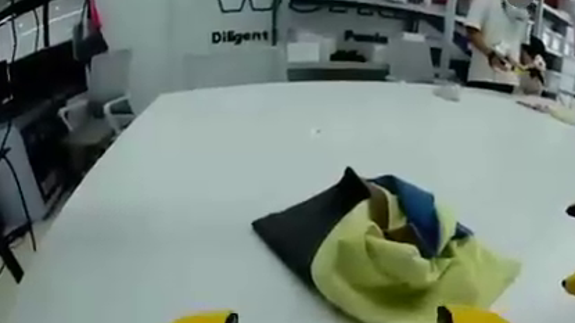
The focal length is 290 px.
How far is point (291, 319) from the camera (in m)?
0.227
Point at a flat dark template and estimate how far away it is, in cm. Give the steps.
Location: (305, 223)
Endpoints: (278, 258), (359, 177)
Span in pixels = √((359 - 278)² + (258 - 177)²) = 115 px
Real span ≈ 12.9 cm
Depth = focal length · real span / span in pixels = 290 · 12.9 / 115 = 32.5 cm
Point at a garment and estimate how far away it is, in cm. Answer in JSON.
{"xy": [401, 251], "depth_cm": 22.3}
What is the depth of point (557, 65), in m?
3.142
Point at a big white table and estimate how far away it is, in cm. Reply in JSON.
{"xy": [227, 167], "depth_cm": 45.9}
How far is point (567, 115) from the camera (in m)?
1.103
